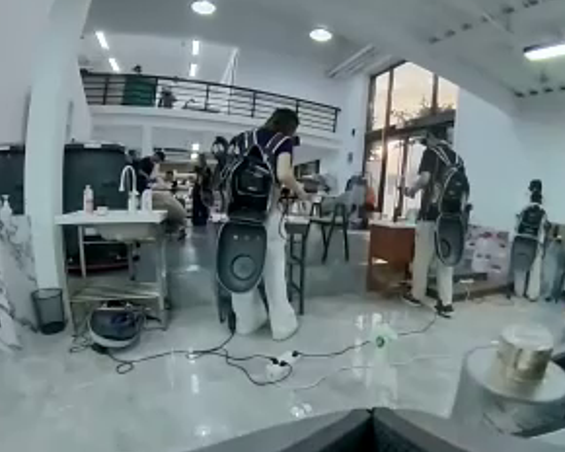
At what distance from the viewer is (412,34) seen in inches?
104.01

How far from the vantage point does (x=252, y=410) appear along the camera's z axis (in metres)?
1.20

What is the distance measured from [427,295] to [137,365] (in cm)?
257.8

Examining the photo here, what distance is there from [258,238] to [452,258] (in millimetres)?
1605

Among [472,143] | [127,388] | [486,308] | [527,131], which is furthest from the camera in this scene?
[472,143]

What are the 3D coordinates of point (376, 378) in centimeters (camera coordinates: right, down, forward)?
(47.4, 82.0, 137.5)

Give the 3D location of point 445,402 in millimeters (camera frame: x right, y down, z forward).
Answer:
(756, 863, 1113)

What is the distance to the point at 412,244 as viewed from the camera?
269.3 cm

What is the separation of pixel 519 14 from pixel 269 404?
3.45 metres

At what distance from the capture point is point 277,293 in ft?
6.23

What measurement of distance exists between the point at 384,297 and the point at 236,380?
178.4 cm

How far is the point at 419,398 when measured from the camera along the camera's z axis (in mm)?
1172

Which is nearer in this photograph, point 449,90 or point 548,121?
point 548,121

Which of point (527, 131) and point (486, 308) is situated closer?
point (486, 308)

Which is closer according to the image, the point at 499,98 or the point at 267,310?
the point at 267,310

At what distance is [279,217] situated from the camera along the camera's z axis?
1909 mm

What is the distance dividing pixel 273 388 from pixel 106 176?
1.96 meters

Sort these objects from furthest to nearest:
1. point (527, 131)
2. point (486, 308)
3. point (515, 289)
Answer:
point (527, 131)
point (515, 289)
point (486, 308)

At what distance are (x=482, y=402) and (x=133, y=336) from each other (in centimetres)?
207.3

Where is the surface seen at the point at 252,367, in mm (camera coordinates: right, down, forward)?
(-195, 769, 1547)

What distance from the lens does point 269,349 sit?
1.74 meters

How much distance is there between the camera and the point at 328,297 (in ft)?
8.88

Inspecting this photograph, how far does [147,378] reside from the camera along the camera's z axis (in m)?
1.43
